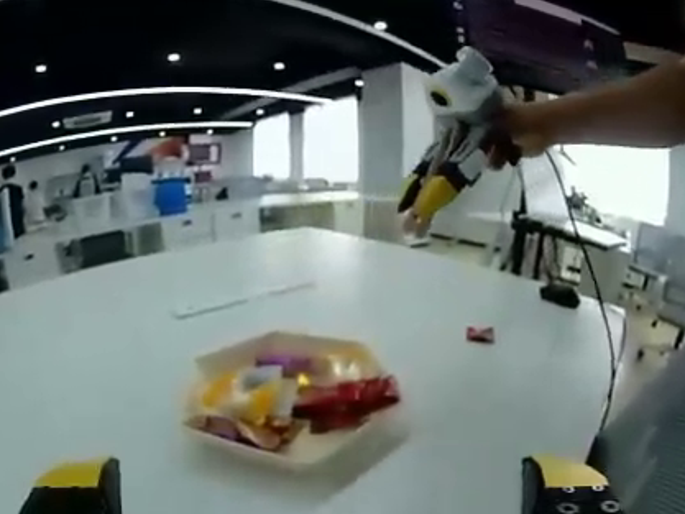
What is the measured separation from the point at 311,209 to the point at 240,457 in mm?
3215

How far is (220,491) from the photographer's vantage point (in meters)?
0.210

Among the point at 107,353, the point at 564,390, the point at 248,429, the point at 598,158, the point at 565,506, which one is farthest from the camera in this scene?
the point at 598,158

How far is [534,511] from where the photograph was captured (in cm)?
6.5

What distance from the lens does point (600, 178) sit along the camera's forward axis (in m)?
3.299

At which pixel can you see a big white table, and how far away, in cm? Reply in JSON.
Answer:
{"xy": [25, 393], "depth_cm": 28.1}

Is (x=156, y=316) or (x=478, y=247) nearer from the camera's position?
(x=156, y=316)

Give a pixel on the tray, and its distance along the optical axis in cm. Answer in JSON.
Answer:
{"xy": [294, 399], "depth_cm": 30.9}

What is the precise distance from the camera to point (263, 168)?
5640 mm

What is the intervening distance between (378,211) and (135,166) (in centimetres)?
404.1

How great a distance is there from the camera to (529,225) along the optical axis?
865mm

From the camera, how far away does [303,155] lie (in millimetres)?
5730

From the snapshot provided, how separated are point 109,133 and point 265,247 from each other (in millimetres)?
6062

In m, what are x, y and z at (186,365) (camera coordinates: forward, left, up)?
(0.394, 0.199, -0.133)

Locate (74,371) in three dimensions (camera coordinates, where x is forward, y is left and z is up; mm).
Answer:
(349, 364, -141)

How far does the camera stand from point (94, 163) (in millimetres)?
4958

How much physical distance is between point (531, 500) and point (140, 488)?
0.277 m

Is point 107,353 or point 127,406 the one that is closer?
point 127,406

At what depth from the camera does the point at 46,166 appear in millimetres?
4431
